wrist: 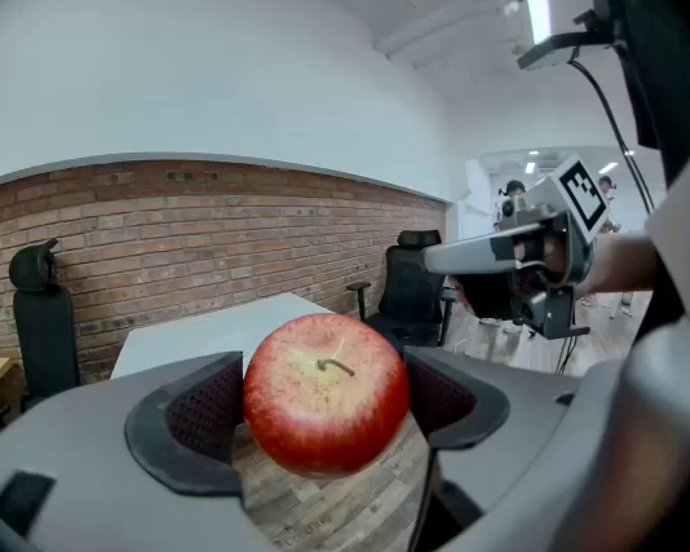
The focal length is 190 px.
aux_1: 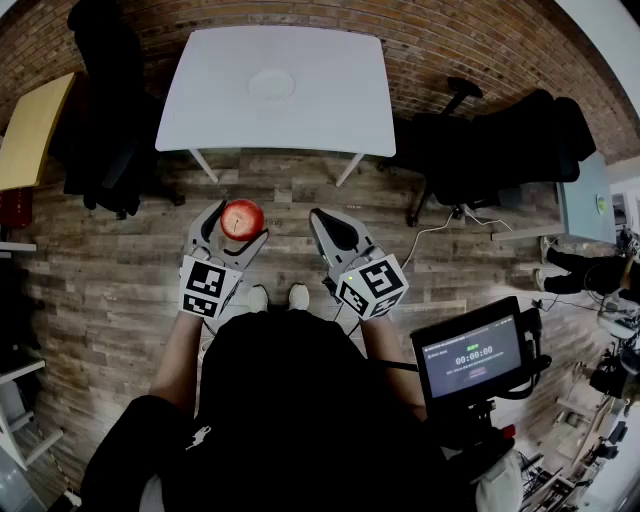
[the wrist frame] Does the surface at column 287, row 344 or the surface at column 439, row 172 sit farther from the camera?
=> Probably the surface at column 439, row 172.
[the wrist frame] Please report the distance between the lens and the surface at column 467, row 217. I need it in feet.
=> Roughly 9.4 ft from the viewpoint.
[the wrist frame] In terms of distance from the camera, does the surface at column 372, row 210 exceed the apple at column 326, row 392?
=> yes
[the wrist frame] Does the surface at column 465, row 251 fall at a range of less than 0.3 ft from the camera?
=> no
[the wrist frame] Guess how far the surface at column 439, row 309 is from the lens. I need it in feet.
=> I'd estimate 4.3 ft.
